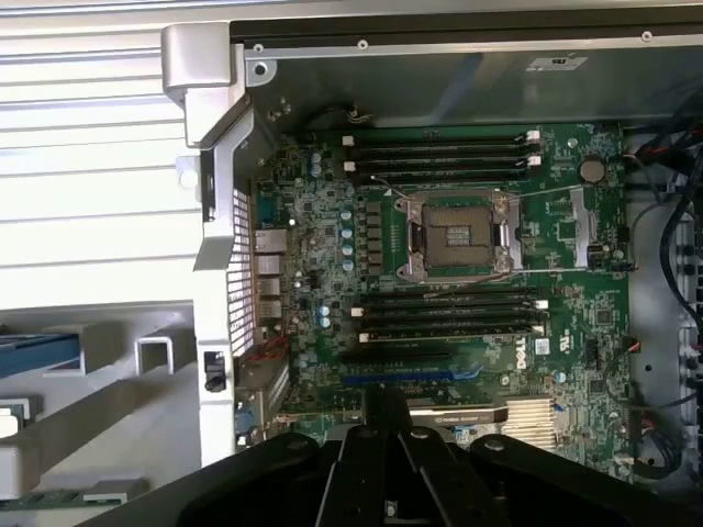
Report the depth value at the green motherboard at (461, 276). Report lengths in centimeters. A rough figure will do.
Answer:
36
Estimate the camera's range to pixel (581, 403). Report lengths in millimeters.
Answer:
363
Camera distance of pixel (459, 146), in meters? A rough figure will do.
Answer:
0.35
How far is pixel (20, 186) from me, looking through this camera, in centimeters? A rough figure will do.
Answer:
37
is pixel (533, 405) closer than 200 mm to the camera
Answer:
No.
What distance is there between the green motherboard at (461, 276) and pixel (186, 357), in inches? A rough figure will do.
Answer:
9
